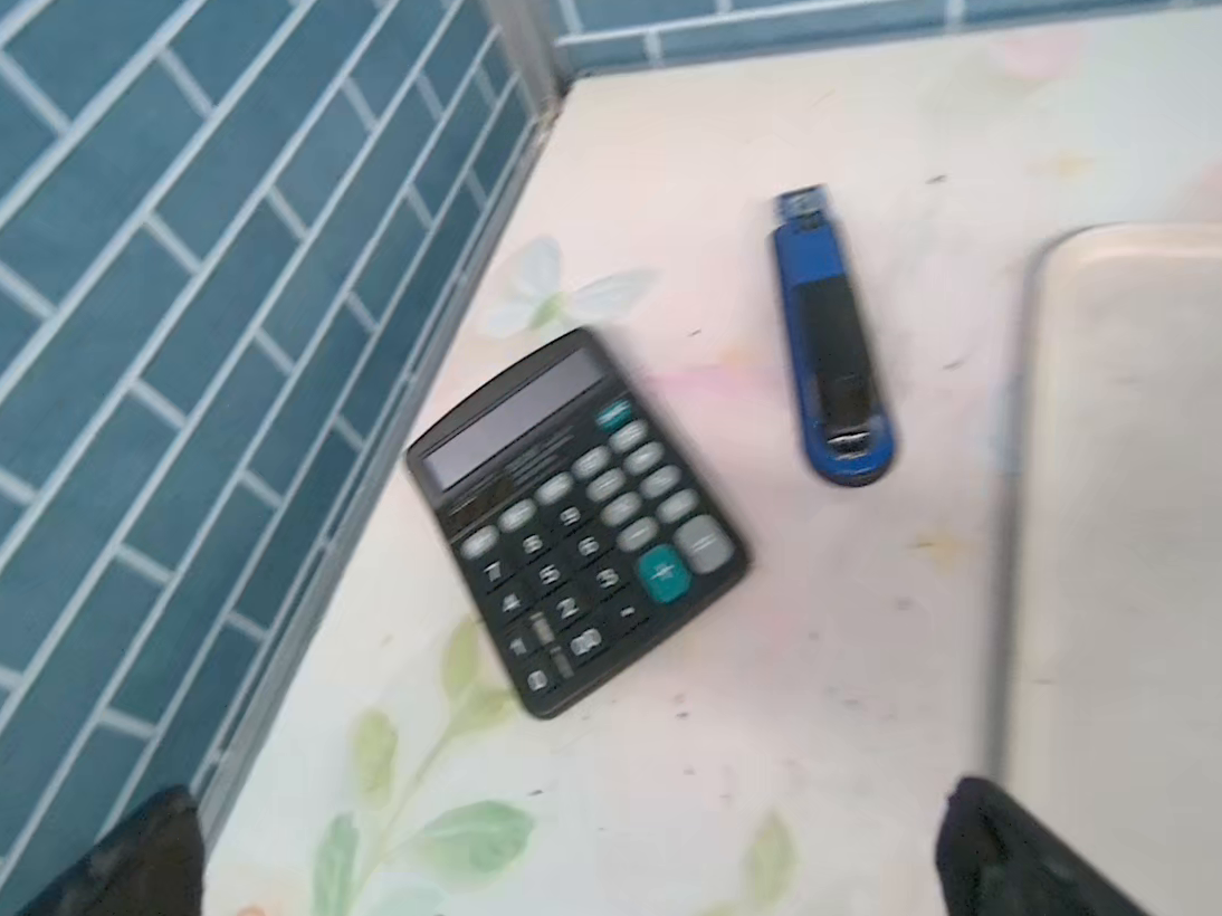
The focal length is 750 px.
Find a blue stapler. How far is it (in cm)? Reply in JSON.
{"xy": [843, 413], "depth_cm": 31.4}
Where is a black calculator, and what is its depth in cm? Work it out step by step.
Location: (590, 534)
Edges: (475, 393), (651, 646)
Size in pixels = √((651 − 475)² + (646 − 393)²) = 308 px
Physical size ≈ 14.7 cm
Depth = focal length × physical size ÷ size in pixels = 750 × 14.7 ÷ 308 = 35.8 cm
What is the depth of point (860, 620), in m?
0.307
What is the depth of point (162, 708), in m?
0.393
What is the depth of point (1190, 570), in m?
0.274
